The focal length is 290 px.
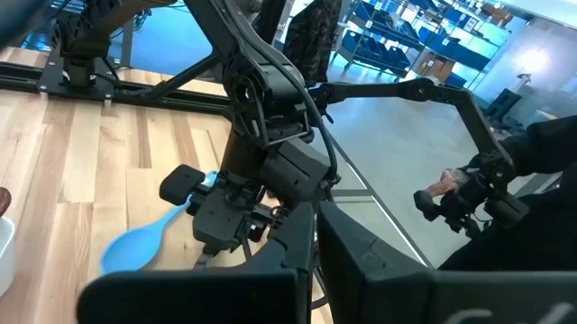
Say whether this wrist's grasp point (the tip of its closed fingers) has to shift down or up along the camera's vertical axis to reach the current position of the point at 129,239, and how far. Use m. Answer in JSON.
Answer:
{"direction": "down", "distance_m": 0.085}

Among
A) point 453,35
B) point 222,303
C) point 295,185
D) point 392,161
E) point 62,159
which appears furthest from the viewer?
point 453,35

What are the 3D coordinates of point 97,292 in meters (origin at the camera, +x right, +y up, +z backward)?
(-0.023, -0.015, -0.035)

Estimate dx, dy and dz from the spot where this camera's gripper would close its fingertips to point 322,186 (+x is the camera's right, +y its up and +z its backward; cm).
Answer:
(2.4, -0.4, -20.2)

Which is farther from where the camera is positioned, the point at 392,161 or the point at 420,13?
the point at 420,13

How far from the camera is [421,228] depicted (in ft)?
7.586

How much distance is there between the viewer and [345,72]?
444.6cm

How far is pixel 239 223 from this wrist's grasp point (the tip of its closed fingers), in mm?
251

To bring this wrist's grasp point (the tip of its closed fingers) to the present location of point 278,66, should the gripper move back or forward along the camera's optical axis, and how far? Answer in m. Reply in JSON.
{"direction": "forward", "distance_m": 0.207}

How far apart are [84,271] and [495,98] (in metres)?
5.583

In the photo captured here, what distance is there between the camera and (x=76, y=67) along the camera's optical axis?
58.1 centimetres

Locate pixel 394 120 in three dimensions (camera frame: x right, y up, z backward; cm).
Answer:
(144.1, 61.8, -403.8)

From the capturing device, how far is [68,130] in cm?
53.3

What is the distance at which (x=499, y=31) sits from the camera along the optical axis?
4.435 metres

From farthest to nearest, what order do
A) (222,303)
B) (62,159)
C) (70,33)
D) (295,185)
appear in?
(70,33)
(62,159)
(295,185)
(222,303)

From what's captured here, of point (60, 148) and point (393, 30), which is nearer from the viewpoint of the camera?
point (60, 148)

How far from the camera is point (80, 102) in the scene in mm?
605

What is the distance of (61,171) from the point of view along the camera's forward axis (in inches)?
18.15

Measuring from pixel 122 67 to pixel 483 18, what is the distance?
5444 millimetres

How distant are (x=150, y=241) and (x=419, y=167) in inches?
125.36

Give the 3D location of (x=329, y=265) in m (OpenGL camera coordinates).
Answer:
(0.011, -0.029, -0.084)

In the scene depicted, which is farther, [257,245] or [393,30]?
[393,30]

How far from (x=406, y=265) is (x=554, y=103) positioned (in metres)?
5.437

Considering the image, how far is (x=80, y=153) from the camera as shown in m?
0.502

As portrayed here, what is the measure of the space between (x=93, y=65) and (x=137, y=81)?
0.144m

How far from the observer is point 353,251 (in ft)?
0.221

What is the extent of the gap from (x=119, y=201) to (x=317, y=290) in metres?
0.349
